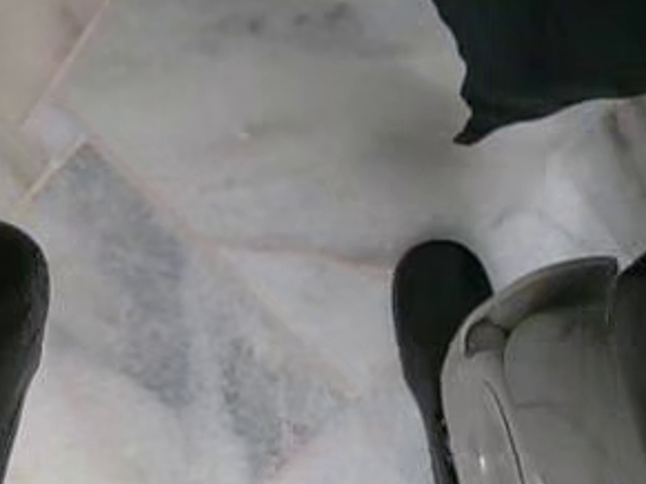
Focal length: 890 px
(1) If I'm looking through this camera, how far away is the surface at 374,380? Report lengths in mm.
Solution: The surface at 374,380 sits 593 millimetres from the camera.
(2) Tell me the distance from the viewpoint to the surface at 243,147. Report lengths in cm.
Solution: The surface at 243,147 is at a depth of 59.4 centimetres.
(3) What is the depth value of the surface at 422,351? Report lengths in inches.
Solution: The estimated depth of the surface at 422,351 from the camera is 22.2 inches.
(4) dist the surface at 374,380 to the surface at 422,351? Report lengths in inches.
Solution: The direct distance between the surface at 374,380 and the surface at 422,351 works out to 1.8 inches.
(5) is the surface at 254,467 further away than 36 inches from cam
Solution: no
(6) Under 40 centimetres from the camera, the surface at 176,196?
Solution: no
